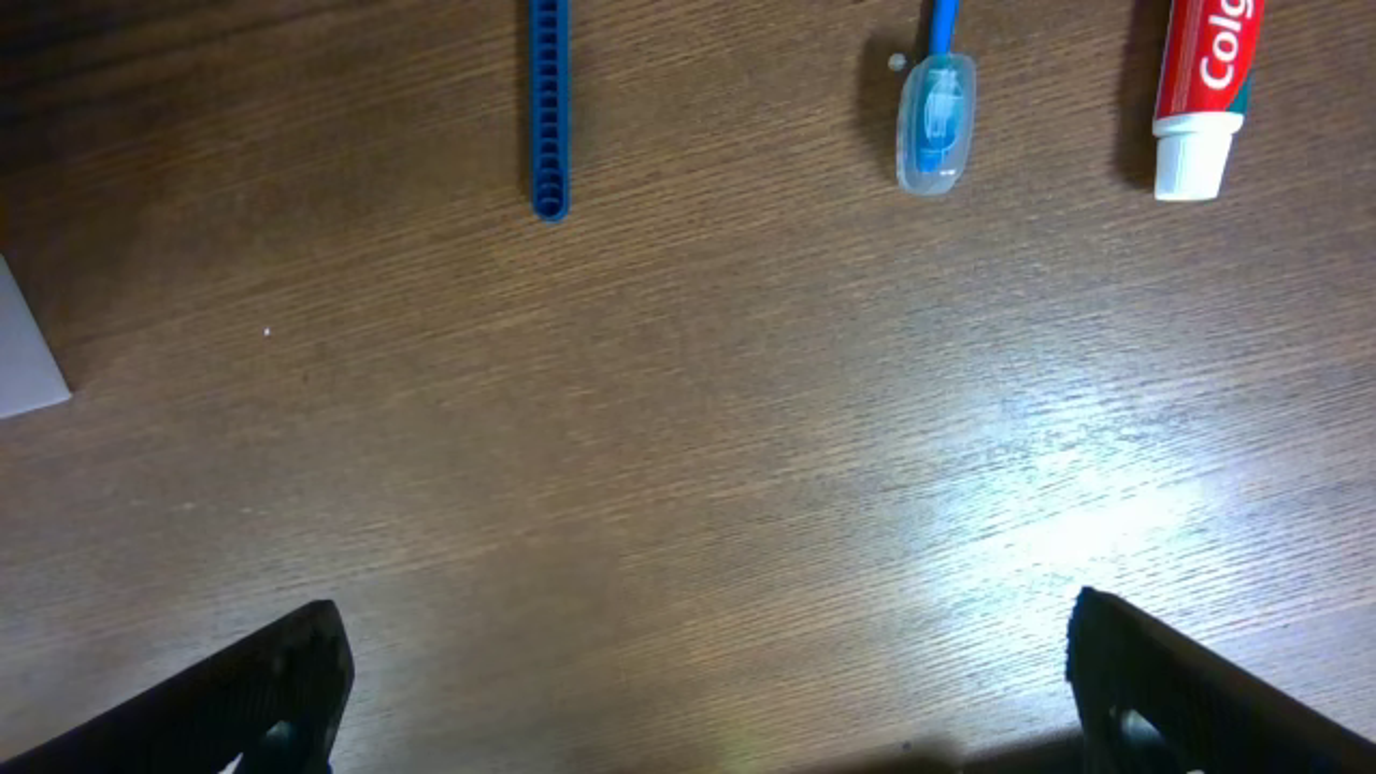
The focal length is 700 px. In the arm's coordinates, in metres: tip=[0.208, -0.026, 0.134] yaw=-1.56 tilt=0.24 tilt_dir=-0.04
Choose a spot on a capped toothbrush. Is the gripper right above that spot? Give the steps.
Capped toothbrush: pixel (934, 108)
Spot straight below the gripper: (678, 407)
Error right in the picture ~ 0.073 m
Error up in the picture ~ 0.093 m
Picture right, in the arm's axes = (cos(yaw), sin(yaw)) = (cos(-1.56), sin(-1.56)) = (0.011, -1.000)
Picture up, in the arm's axes = (-sin(yaw), cos(yaw)) = (1.000, 0.011)
Move = error right * picture right + error up * picture up = 0.073 * (0.011, -1.000) + 0.093 * (1.000, 0.011) = (0.094, -0.072) m
Goal = tip + move = (0.208, -0.026) + (0.094, -0.072) = (0.302, -0.098) m
Length of the move = sqrt(0.094**2 + (-0.072)**2) = 0.118 m
Lined up (within 0.02 m)? 0.118 >= 0.02, so no
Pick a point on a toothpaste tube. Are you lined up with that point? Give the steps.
Toothpaste tube: pixel (1205, 87)
Spot straight below the gripper: (678, 407)
Error right in the picture ~ 0.152 m
Error up in the picture ~ 0.099 m
Picture right, in the arm's axes = (cos(yaw), sin(yaw)) = (cos(-1.56), sin(-1.56)) = (0.011, -1.000)
Picture up, in the arm's axes = (-sin(yaw), cos(yaw)) = (1.000, 0.011)
Move = error right * picture right + error up * picture up = 0.152 * (0.011, -1.000) + 0.099 * (1.000, 0.011) = (0.101, -0.151) m
Goal = tip + move = (0.208, -0.026) + (0.101, -0.151) = (0.309, -0.177) m
Length of the move = sqrt(0.101**2 + (-0.151)**2) = 0.182 m
Lined up (within 0.02 m)? 0.182 >= 0.02, so no
